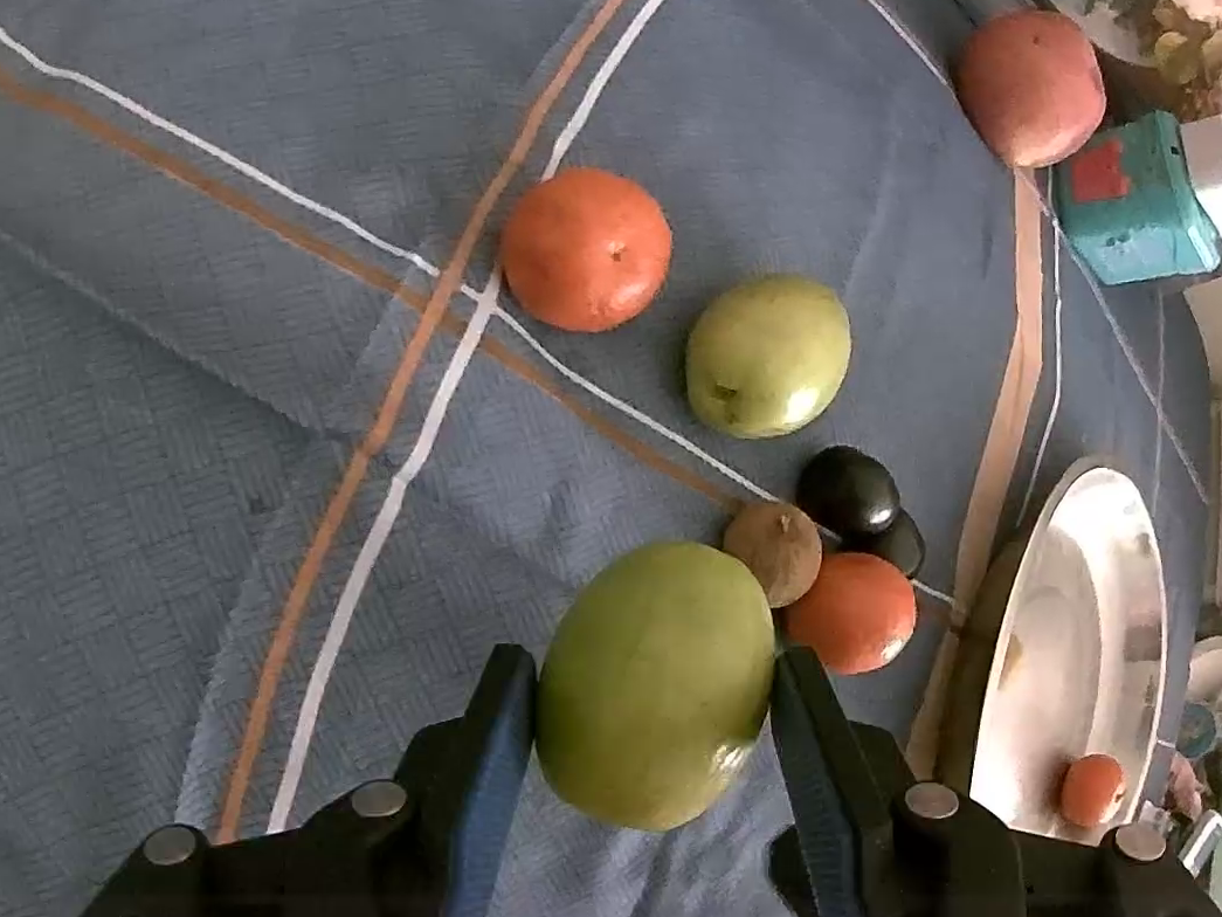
The width across the orange works out to 36 mm.
Of the tablecloth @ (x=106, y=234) and the brown kiwi, the shallower in depth is the tablecloth.
The large green mango is approximately 35 mm in width.
The range from the camera to the tomato is 178 mm.
